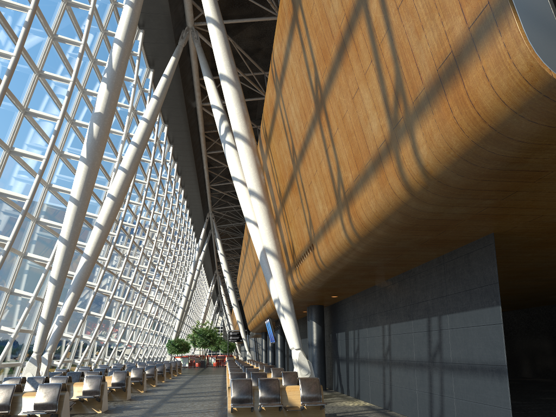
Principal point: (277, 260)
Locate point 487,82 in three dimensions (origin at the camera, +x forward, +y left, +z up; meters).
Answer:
(3.68, -1.61, 1.37)

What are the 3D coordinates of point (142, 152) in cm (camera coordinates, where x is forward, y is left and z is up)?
(1724, 488, 388)

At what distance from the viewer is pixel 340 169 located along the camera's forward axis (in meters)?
7.57

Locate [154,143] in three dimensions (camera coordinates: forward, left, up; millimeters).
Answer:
(23720, 6121, 5791)

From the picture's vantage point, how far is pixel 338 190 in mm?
7908

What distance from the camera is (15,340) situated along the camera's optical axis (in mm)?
15371

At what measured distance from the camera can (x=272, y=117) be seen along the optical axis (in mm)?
11520

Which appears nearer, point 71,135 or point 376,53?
point 376,53

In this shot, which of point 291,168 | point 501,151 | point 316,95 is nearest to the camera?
point 501,151

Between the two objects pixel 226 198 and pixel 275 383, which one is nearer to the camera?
pixel 275 383

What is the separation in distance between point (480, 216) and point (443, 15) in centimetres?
279

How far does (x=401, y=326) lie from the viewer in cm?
1047

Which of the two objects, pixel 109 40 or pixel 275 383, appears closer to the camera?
pixel 275 383

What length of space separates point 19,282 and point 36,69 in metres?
6.26

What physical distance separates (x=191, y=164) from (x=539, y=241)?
2792 centimetres

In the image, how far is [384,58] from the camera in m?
5.22

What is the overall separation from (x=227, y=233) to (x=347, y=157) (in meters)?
57.6

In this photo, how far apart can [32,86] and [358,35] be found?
10106 mm

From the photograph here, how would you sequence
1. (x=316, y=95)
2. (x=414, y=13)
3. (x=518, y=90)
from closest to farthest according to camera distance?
(x=518, y=90), (x=414, y=13), (x=316, y=95)

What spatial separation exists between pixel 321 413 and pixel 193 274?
1460 inches

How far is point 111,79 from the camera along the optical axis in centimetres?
1314

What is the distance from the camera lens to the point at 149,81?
2239cm

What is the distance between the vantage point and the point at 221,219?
187 ft
